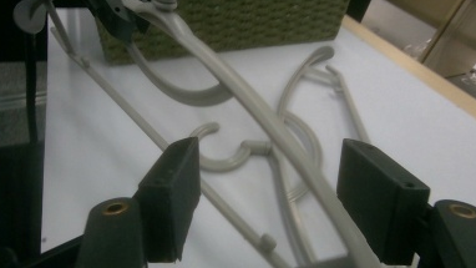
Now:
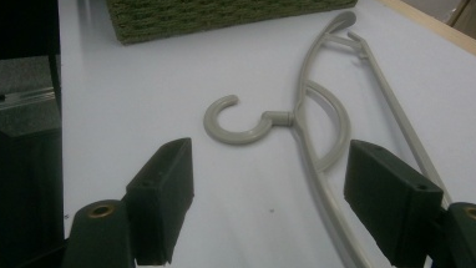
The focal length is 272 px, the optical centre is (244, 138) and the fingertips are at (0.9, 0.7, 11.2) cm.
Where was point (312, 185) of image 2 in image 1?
[284, 214]
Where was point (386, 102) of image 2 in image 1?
[357, 135]
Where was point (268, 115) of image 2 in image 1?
[247, 144]
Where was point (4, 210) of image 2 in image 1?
out of view
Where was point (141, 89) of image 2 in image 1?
[126, 111]
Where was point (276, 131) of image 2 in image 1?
[253, 160]
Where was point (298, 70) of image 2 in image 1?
[278, 100]
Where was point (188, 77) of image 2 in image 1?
[173, 102]
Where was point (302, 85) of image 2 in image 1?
[280, 114]
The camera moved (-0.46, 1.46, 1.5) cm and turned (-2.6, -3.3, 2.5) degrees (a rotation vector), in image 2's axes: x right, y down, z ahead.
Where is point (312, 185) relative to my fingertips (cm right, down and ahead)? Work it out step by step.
Same point in image 1: (284, 214)
Lens distortion: small
Without the rotation = (284, 214) rotated by (2.6, 3.3, -2.5) degrees = (303, 199)
Disparity in y = 199 - 185 = 14 px
Pixels from centre = 199 - 138 = 61 px
Depth = (focal length × move down - pixels from centre × move ahead) / disparity = (272 × 1.46 - 61 × 1.5) / 14 = (397.12 - 91.5) / 14 = 305.62 / 14 = 21.8 cm
Right of the camera = (x - centre x) × depth / focal length = (312 - 244) × 21.8 / 272 = 5.5 cm
Down from the camera = (y - centre y) × depth / focal length = (185 - 138) × 21.8 / 272 = 3.8 cm
Offset = (right, down, depth) - fingertips = (5.5, 3.8, 21.8) - (0.9, 0.7, 11.2) = (4.6, 3.1, 10.6) cm
If I closed now, would that point be between the fingertips? no
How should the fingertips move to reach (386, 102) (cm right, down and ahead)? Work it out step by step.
Same point in image 1: (357, 135)
Lens distortion: small
Without the rotation = (357, 135) rotated by (2.6, 3.3, -2.5) degrees = (376, 117)
Disparity in y = 117 - 102 = 15 px
Pixels from centre = 117 - 138 = -21 px
Depth = (focal length × move down - pixels from centre × move ahead) / disparity = (272 × 1.46 - (-21) × 1.5) / 15 = (397.12 - (-31.5)) / 15 = 428.62 / 15 = 28.6 cm
Right of the camera = (x - centre x) × depth / focal length = (386 - 244) × 28.6 / 272 = 14.9 cm
Down from the camera = (y - centre y) × depth / focal length = (102 - 138) × 28.6 / 272 = -3.8 cm
Offset = (right, down, depth) - fingertips = (14.9, -3.8, 28.6) - (0.9, 0.7, 11.2) = (14.0, -4.5, 17.4) cm
If I closed now, would that point be between the fingertips? no
